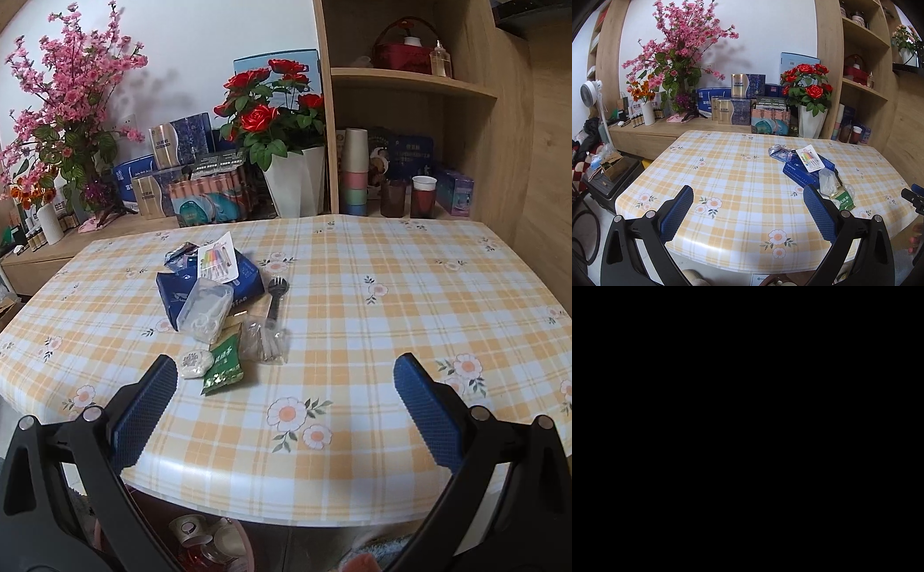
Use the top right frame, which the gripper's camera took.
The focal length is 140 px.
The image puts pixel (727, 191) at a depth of 35.0 cm.
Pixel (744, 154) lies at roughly 52.0 cm from the camera.
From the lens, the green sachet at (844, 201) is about 27.6 cm away.
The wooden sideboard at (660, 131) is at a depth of 78.8 cm.
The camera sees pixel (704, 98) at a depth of 93.6 cm.
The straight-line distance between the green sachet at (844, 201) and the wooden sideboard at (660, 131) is 103.0 cm.
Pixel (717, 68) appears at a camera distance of 91.7 cm.
